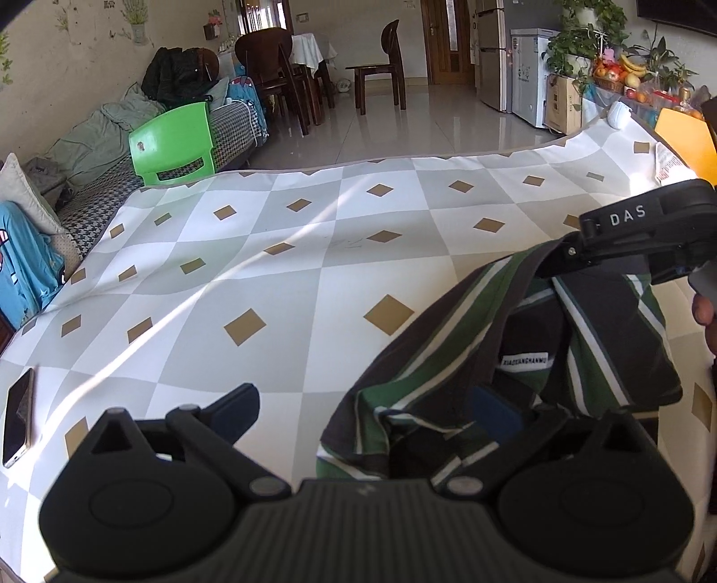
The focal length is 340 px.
In camera coordinates, the spot at pixel column 214, row 79 has a depth of 1.59 meters.
Looking at the spot at pixel column 440, row 85 and the spot at pixel column 375, row 136, what sits nearer the lens is the spot at pixel column 375, row 136.
The photo places the spot at pixel column 589, row 230 at a depth of 0.15 meters.
Between the spot at pixel column 485, row 57 and the spot at pixel column 152, row 74, the object deeper in the scene is the spot at pixel column 485, row 57.
Along the camera's viewing axis, the spot at pixel column 530, row 167 is 0.66 meters out.
Going straight from the spot at pixel column 485, row 57 to the spot at pixel column 589, row 230 covers 3.14 meters.
Measured point to point, the spot at pixel column 152, row 74 and the spot at pixel column 530, row 167 are 2.10 meters apart.
